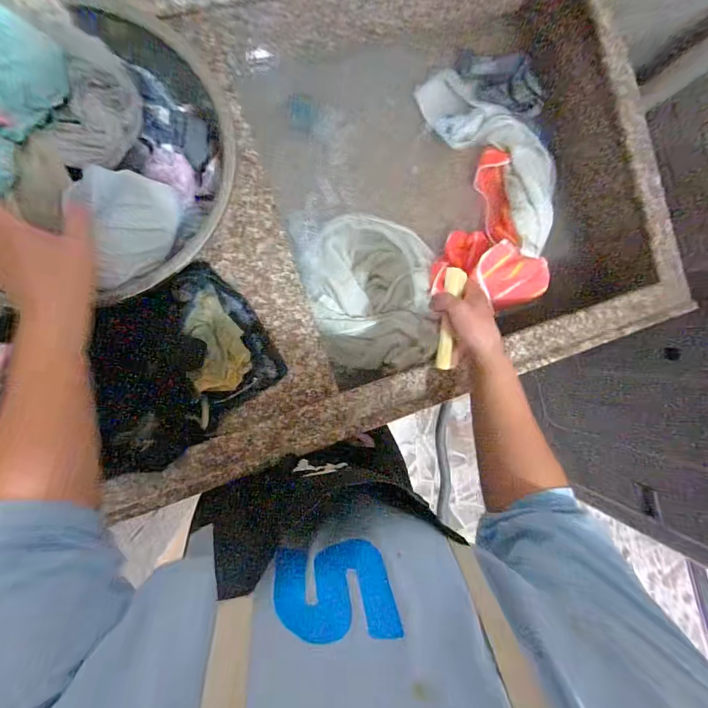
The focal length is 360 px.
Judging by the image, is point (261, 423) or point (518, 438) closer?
point (518, 438)

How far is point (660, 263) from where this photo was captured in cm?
57.3

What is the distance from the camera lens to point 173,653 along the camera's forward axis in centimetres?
20.5

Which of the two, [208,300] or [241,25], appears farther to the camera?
[241,25]

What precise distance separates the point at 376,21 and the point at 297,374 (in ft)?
2.037

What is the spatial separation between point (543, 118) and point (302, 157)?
1.502 ft

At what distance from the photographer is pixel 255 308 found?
20.45 inches

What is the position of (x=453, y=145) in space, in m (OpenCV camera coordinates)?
(0.185, -0.389, 0.675)

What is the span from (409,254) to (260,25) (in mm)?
434

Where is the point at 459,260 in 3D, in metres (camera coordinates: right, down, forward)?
(0.192, -0.170, 0.659)

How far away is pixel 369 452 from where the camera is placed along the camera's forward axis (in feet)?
1.565

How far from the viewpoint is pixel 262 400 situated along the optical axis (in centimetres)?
50.3

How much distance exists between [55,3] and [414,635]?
68.9 cm

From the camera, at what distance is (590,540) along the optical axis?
1.000 ft

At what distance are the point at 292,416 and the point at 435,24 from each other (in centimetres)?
70.7

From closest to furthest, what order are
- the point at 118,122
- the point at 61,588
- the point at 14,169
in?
the point at 61,588
the point at 14,169
the point at 118,122

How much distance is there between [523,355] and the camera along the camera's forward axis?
53.0 centimetres

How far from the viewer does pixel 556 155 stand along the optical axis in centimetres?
68.2

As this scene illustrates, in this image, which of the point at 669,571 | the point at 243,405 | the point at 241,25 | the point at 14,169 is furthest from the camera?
the point at 669,571

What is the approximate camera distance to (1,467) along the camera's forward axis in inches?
10.78

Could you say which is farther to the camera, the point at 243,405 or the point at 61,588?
the point at 243,405

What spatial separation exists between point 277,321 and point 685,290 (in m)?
0.633

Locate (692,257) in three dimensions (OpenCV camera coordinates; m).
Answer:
(0.576, -0.163, 0.615)
